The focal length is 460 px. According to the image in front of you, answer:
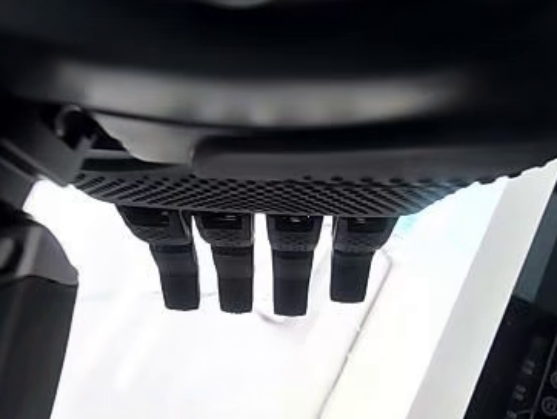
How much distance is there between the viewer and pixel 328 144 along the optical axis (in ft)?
0.204

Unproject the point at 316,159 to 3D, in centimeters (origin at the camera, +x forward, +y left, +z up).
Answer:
(6.5, -0.5, 0.6)

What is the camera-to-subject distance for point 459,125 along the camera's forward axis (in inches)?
2.29

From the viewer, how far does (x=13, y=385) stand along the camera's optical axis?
6.3cm

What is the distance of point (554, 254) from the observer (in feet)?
1.190

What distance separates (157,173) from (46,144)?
0.070ft

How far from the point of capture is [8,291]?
59mm

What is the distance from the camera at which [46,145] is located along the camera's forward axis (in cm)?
6.2

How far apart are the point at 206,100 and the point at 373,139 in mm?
21

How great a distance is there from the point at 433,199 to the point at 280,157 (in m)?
0.036

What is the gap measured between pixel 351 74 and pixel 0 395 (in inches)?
2.43

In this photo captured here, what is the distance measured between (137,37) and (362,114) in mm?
26

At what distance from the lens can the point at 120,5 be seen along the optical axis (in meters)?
0.049

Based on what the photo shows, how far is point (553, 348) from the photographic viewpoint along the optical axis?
343mm

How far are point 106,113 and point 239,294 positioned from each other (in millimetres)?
115

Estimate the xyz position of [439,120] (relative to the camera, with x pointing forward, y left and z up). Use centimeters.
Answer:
(5.8, -1.9, 1.0)

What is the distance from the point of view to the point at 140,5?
1.95 inches

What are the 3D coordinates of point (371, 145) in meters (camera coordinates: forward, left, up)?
(0.062, -0.012, 0.008)
